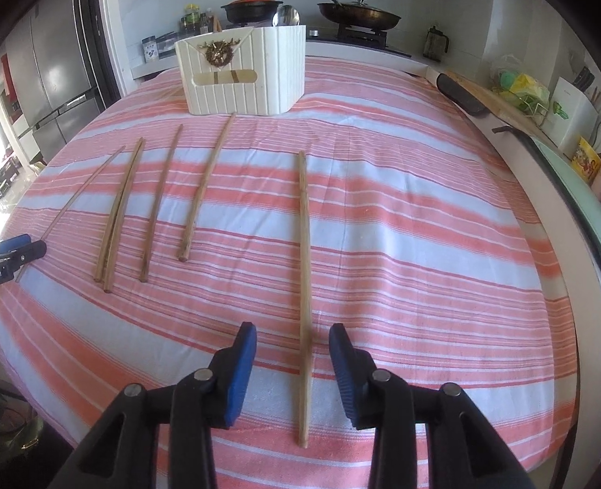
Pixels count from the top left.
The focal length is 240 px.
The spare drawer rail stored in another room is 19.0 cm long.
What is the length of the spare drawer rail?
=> The spare drawer rail is 19.0 cm long.
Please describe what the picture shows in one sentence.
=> The picture shows a gripper above a table covered with a red, pink and white striped cloth, on which several thin wooden sticks and a white container are placed, with a kitchen in the background.
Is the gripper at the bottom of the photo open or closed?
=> It is open.
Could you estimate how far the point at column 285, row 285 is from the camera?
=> roughly 14.4cm
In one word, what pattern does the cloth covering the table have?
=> Striped
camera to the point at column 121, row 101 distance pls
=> roughly 42.1cm
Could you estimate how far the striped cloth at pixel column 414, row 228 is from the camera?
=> roughly 17.6cm
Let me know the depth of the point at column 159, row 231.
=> roughly 16.7cm
